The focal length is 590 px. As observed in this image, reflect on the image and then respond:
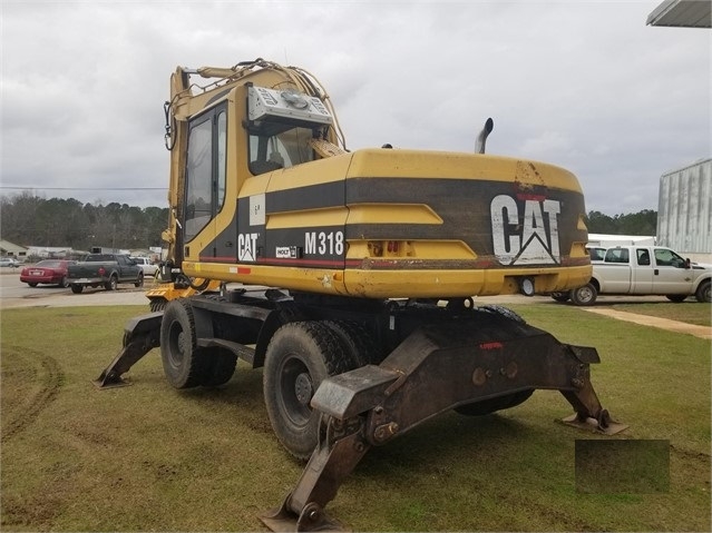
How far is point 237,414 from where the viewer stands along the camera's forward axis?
5871 millimetres

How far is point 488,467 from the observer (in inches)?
173

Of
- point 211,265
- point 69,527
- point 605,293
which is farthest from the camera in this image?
point 605,293

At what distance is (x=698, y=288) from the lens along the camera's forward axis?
59.3ft

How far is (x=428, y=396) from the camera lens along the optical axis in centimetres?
393

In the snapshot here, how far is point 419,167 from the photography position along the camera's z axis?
3844 millimetres

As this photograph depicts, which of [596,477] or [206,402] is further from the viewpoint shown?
[206,402]

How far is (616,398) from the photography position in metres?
6.34

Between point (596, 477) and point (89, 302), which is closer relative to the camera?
point (596, 477)

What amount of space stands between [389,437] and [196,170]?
12.6 feet

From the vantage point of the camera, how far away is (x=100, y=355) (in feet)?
29.4

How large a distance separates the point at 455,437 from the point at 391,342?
3.57ft

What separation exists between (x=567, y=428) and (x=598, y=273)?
536 inches

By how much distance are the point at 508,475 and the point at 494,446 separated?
60 cm

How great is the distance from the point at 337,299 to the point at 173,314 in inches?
99.6

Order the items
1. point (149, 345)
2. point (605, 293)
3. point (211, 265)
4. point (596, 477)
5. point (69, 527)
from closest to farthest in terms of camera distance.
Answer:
point (69, 527) < point (596, 477) < point (211, 265) < point (149, 345) < point (605, 293)

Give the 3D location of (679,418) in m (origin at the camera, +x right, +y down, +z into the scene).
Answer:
(3.04, 1.44, 5.60)

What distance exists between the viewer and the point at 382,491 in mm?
3969

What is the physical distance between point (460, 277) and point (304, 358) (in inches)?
52.7

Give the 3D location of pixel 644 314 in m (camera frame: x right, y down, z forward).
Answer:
(7.21, 1.20, 14.85)

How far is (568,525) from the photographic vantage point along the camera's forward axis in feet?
11.5

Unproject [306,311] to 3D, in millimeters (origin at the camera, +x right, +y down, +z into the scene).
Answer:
(-434, 394, 5258)

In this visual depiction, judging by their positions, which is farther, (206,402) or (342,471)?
(206,402)
